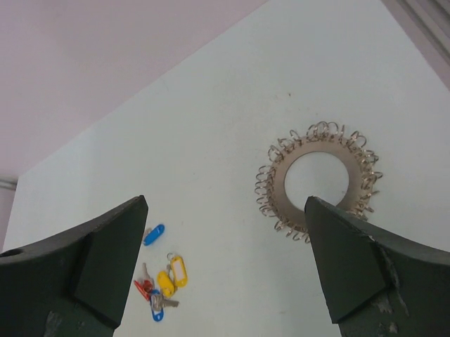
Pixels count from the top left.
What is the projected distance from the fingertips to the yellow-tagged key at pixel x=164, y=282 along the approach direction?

Approximately 2.2 in.

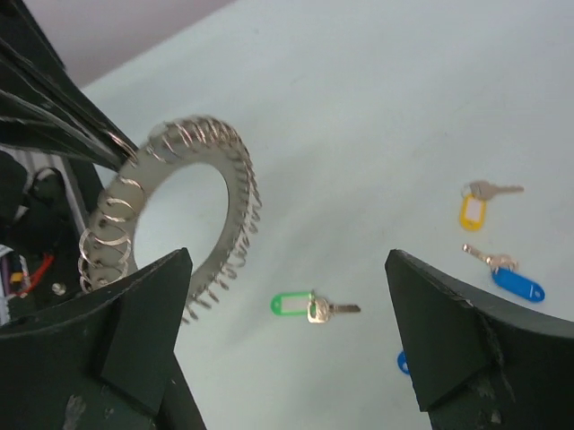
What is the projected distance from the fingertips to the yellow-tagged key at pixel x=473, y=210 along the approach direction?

Approximately 6.2 in.

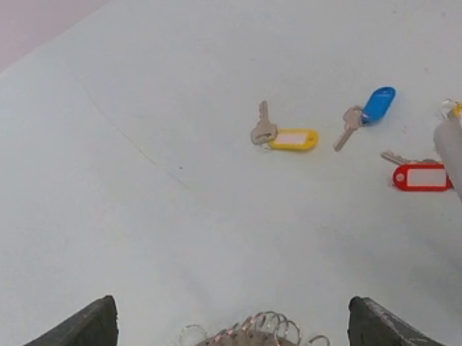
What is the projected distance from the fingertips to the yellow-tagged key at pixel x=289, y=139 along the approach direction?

Approximately 11.5 in.

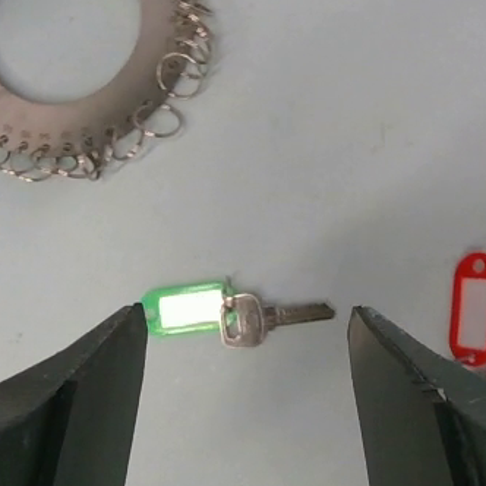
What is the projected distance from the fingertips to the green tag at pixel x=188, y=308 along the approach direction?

Approximately 2.7 in.

